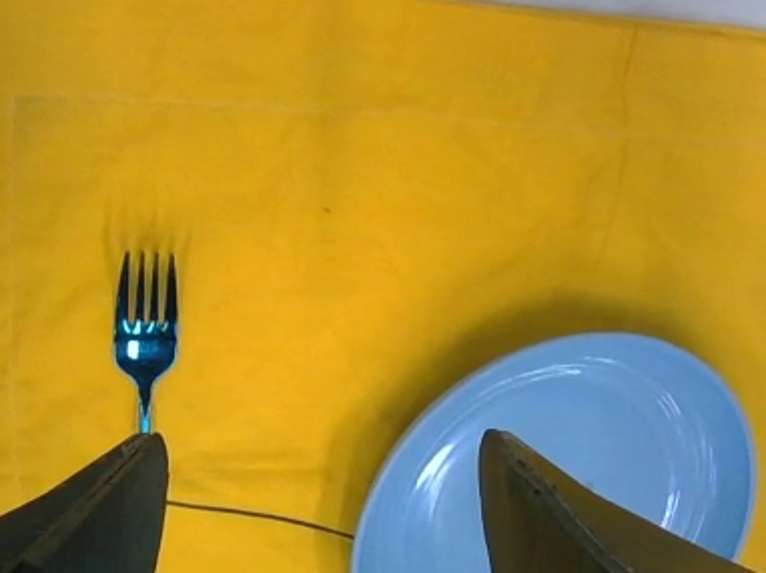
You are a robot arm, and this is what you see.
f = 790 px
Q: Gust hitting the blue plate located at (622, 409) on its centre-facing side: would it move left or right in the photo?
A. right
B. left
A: A.
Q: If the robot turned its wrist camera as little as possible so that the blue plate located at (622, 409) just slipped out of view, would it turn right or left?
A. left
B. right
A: A.
